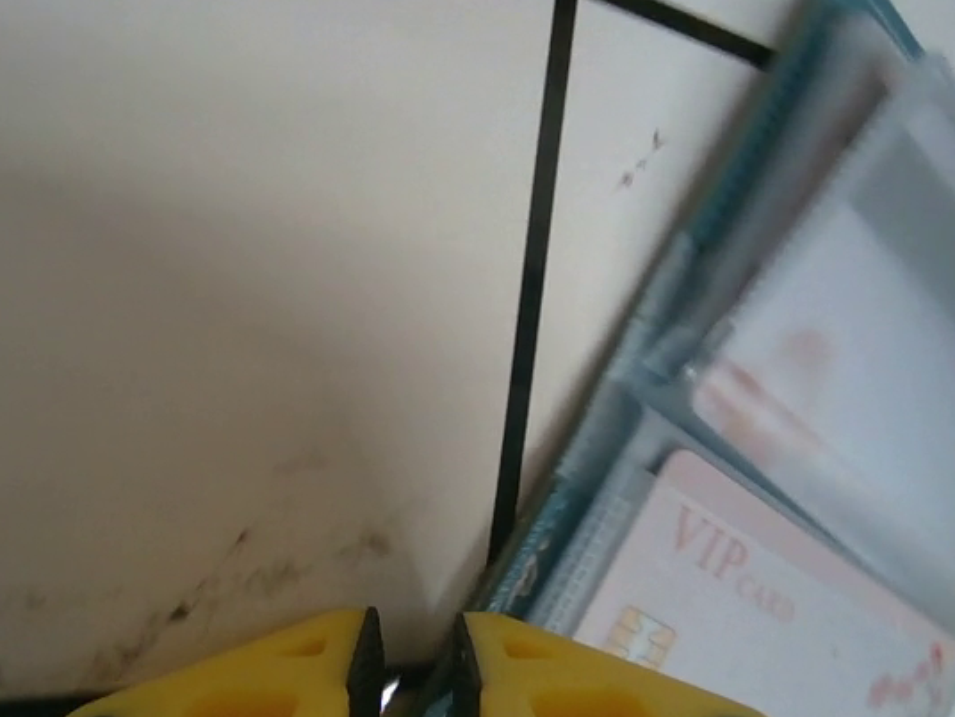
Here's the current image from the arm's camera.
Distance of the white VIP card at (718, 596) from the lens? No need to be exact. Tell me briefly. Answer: Along the camera's viewing axis, the white VIP card at (718, 596) is 11 cm out.
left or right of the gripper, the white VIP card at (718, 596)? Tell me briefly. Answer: To center on the white VIP card at (718, 596), the arm must translate right.
